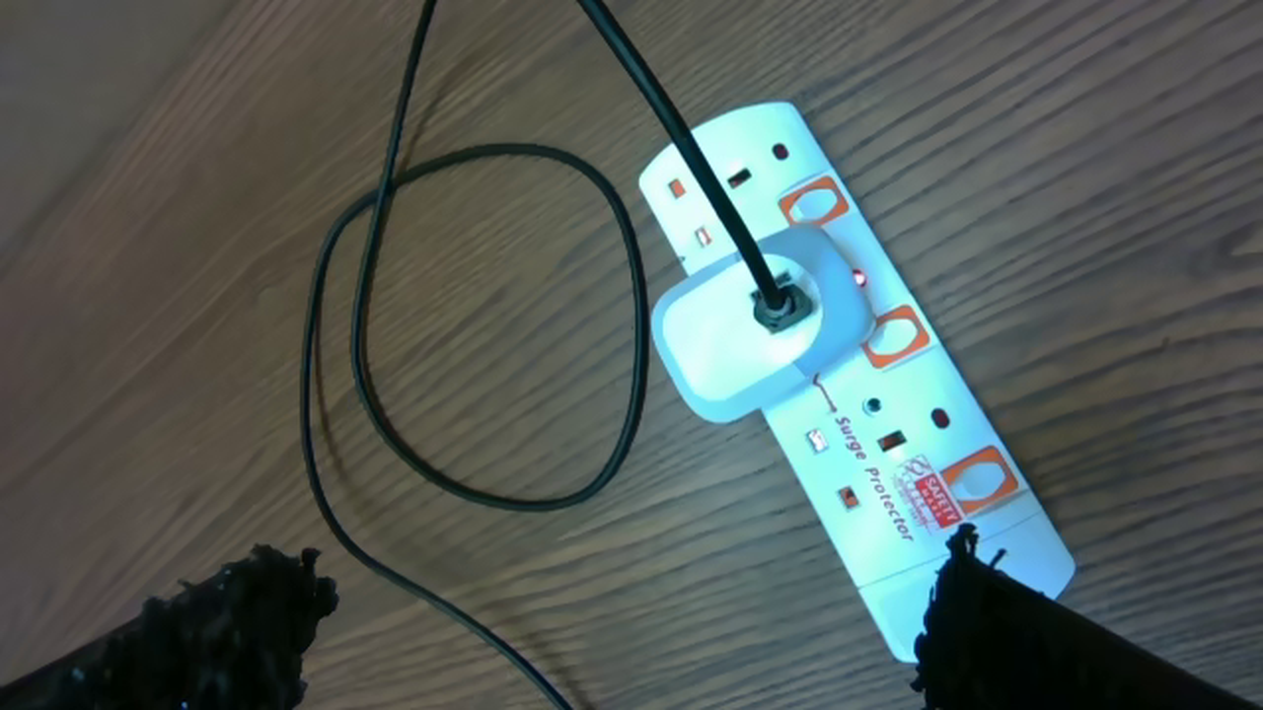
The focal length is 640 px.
Distance of the white plug from the lens? (in millimetres) Format: JSON
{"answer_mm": 205}
Judging by the image, how wide do you think the white plug is? (in millimetres) Format: JSON
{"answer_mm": 67}
Distance of the socket from the lens? (in millimetres) Format: JSON
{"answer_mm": 219}
How long would a straight line from the socket at pixel (883, 470) to the white plug at pixel (741, 338) be? (in millimetres) Format: JSON
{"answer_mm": 70}
